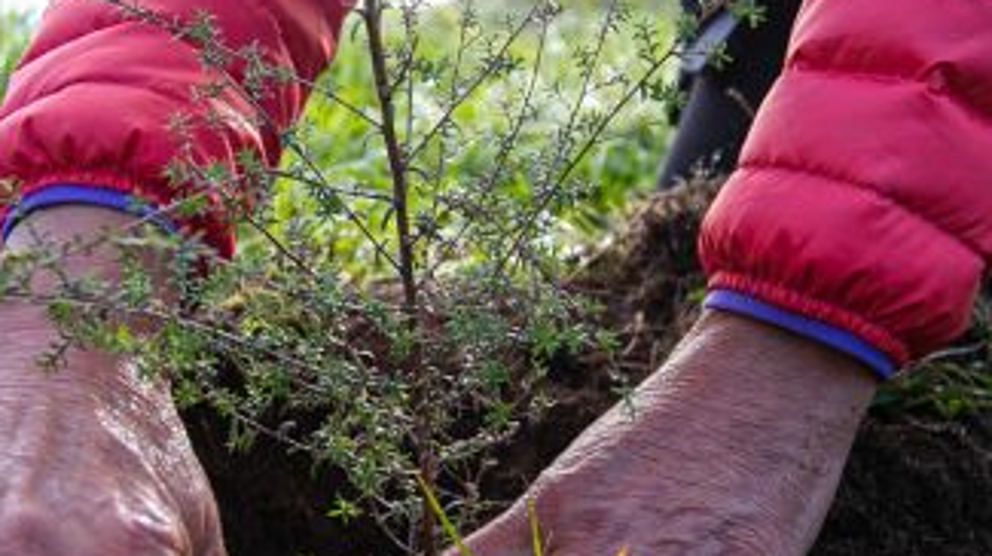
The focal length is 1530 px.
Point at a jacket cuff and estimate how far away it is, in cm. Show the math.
Position in the image: (804, 328)
Opposite edges: (709, 291), (898, 368)
Apparent span = √((898 - 709)² + (368 - 291)²) = 204 px
Physical span ≈ 7.1 cm
Distance from the camera = focal length × physical span / apparent span = 1530 × 7.1 / 204 = 53.2 cm
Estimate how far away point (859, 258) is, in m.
0.525
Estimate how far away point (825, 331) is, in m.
0.534
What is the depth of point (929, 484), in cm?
62.6
